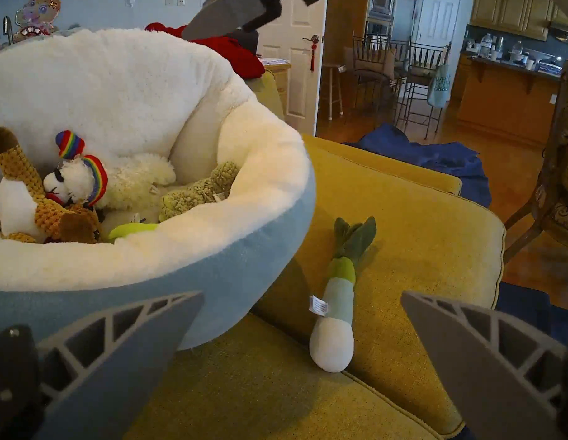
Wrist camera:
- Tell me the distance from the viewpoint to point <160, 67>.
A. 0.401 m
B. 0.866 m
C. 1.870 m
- A
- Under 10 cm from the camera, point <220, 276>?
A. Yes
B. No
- B
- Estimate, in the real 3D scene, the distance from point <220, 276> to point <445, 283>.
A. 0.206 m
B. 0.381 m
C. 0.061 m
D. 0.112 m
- B
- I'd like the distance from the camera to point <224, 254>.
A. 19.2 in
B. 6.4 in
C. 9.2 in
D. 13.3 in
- C
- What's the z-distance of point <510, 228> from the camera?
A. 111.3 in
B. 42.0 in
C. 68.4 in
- C
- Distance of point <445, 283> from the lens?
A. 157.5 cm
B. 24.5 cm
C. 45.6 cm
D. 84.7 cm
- C
